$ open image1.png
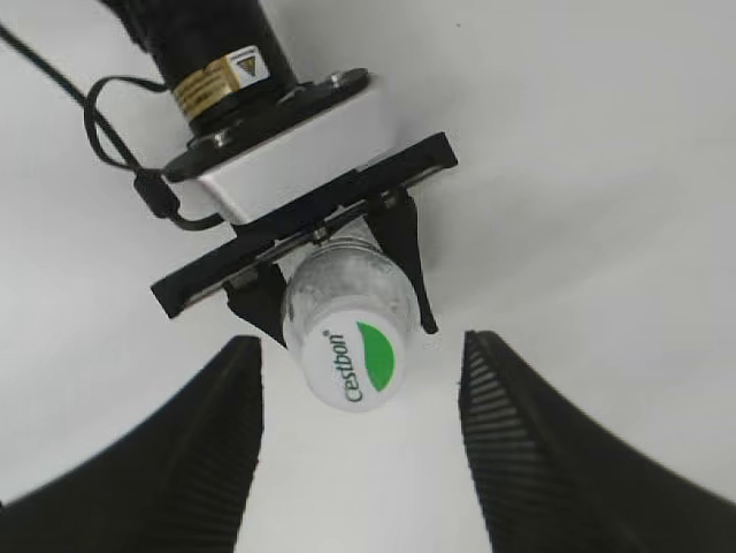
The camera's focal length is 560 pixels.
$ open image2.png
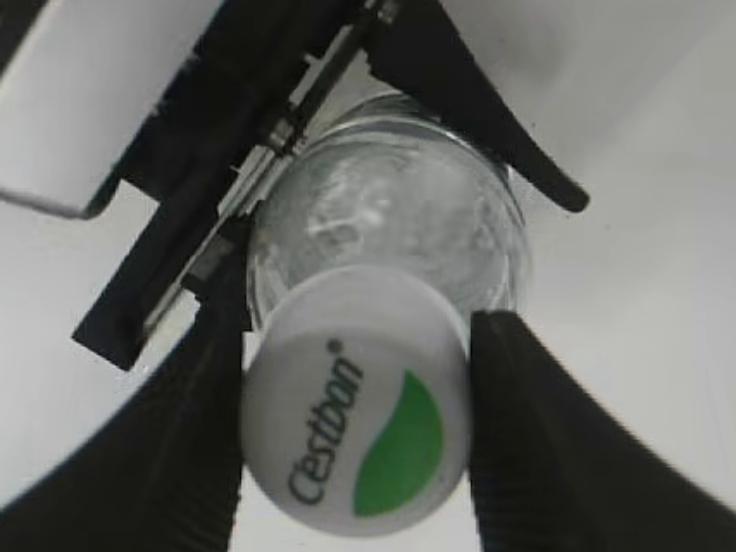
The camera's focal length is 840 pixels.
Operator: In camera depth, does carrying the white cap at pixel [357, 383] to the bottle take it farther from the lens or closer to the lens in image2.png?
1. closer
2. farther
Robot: 2
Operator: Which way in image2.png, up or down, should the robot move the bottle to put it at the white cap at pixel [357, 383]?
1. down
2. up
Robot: 1
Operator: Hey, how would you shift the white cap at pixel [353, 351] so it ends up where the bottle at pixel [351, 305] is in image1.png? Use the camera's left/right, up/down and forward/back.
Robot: left by 0.1 cm, up by 1.2 cm, forward by 0.4 cm
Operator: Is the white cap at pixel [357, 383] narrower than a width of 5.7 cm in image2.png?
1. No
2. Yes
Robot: 2
